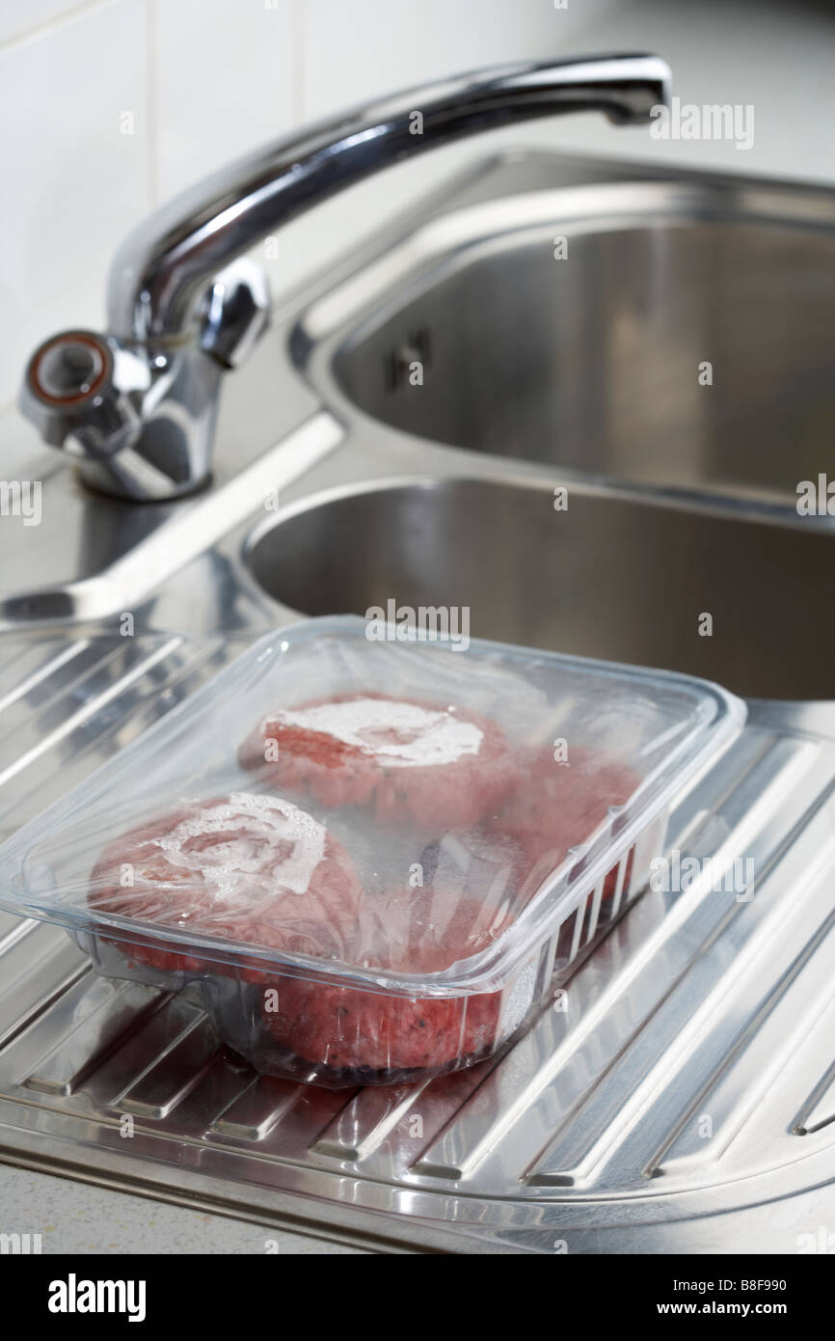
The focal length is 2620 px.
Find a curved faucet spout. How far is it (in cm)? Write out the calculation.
Pixel: (229, 296)
Edge pixels: (41, 430), (648, 55)
Size in pixels = sqrt((648 - 41)**2 + (430 - 55)**2) = 713 px
Real size ~ 29.3 cm
Distance = focal length * real size / size in pixels = 2620 * 29.3 / 713 = 107.7 cm
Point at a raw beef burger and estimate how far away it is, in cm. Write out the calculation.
Pixel: (388, 758)
Edge pixels: (246, 742), (514, 777)
Size in pixels = sqrt((514 - 246)**2 + (777 - 742)**2) = 270 px
Real size ~ 8.9 cm
Distance = focal length * real size / size in pixels = 2620 * 8.9 / 270 = 86.4 cm
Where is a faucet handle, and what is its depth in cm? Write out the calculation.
Pixel: (85, 392)
Edge pixels: (38, 347), (134, 440)
Size in pixels = sqrt((134 - 38)**2 + (440 - 347)**2) = 134 px
Real size ~ 5.4 cm
Distance = focal length * real size / size in pixels = 2620 * 5.4 / 134 = 105.6 cm
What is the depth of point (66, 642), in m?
1.022
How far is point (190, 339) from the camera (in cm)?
107.8
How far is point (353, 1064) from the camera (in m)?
0.800
